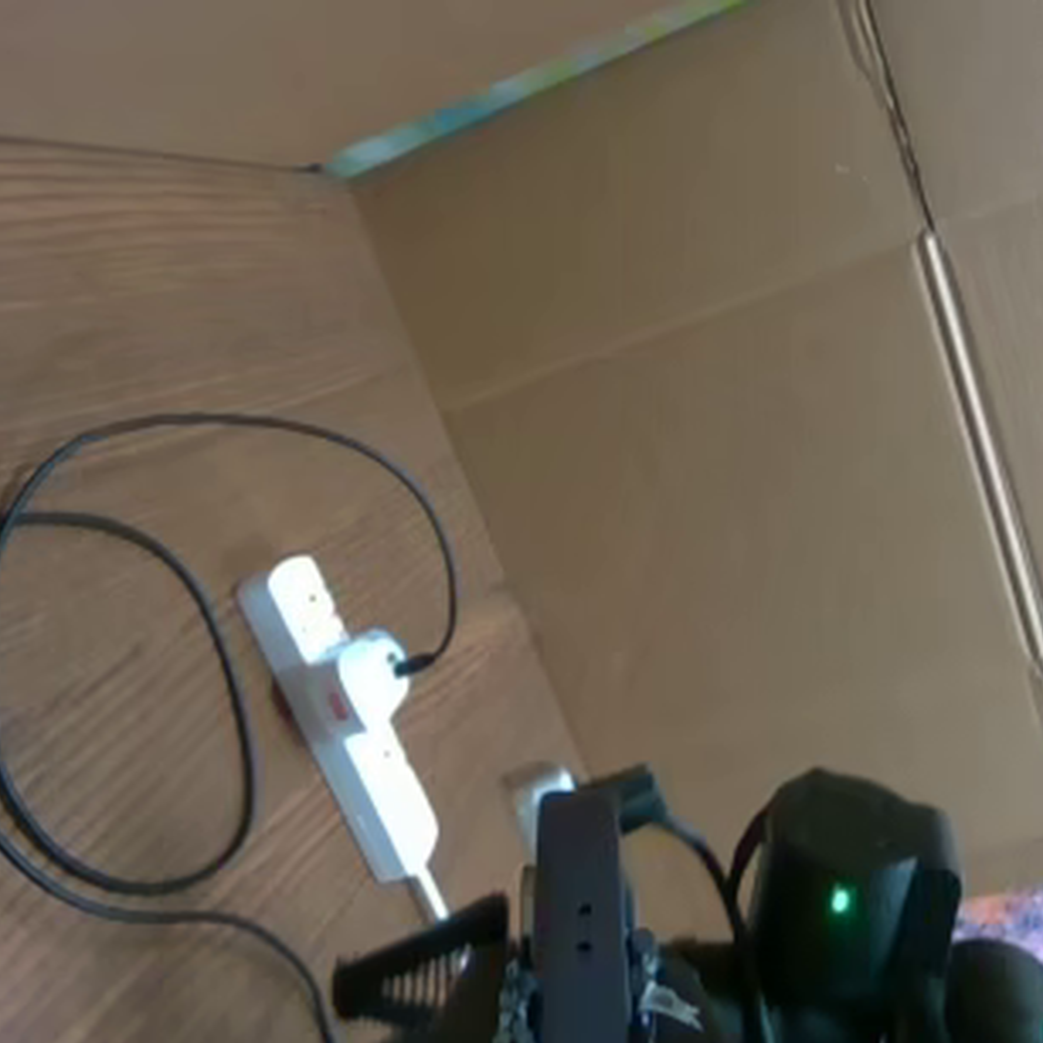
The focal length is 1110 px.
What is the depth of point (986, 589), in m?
0.95
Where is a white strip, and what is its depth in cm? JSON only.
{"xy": [344, 694], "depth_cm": 62.7}
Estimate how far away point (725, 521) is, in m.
0.97
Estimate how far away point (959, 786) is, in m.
1.01
